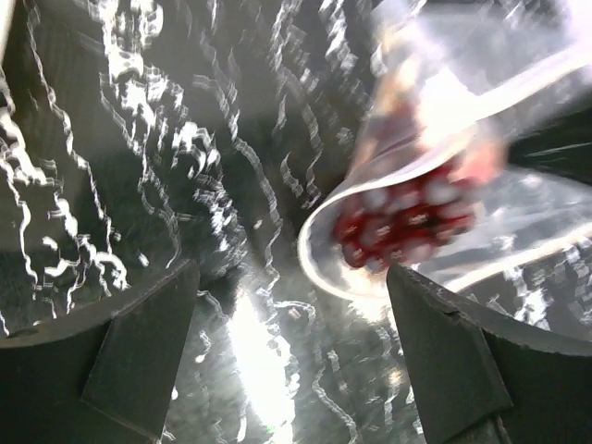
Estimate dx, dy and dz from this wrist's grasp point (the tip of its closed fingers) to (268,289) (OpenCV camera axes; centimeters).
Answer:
(-2.4, 3.9, 17.9)

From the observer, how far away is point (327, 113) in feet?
1.217

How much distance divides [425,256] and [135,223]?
229 mm

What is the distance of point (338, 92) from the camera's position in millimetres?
378

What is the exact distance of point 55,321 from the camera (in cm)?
8.4

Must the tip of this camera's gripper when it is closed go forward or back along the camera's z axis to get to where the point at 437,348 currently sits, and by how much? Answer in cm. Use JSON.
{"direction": "back", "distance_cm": 5.4}

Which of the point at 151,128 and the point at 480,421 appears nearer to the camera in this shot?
the point at 480,421

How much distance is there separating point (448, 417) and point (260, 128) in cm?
30.2

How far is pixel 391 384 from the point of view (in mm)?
358

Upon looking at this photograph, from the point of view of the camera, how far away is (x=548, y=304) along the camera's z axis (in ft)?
1.449

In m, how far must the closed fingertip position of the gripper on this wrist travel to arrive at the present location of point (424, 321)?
0.060

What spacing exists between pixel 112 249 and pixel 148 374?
21.7 cm

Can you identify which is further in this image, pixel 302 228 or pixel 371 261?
pixel 302 228

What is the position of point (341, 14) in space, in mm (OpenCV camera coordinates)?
(49, -231, 392)

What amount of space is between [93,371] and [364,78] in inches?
15.23

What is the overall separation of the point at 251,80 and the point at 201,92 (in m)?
0.051

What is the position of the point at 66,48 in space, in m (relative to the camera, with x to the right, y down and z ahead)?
(-0.192, -0.147, 0.296)

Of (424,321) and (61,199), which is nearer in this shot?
(424,321)

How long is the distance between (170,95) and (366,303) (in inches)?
10.60

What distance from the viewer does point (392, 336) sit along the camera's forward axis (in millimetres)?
365

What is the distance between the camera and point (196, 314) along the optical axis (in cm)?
30.5

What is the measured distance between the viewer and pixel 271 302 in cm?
32.8

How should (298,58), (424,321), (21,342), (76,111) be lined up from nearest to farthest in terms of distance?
1. (21,342)
2. (424,321)
3. (76,111)
4. (298,58)

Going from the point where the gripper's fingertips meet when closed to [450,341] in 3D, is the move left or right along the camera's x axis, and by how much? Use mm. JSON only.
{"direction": "right", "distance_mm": 38}

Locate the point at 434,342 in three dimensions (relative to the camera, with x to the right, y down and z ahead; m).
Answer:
(0.037, 0.032, 0.097)

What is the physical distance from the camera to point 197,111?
0.327m

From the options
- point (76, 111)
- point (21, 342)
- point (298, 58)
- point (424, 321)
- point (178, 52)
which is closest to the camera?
point (21, 342)
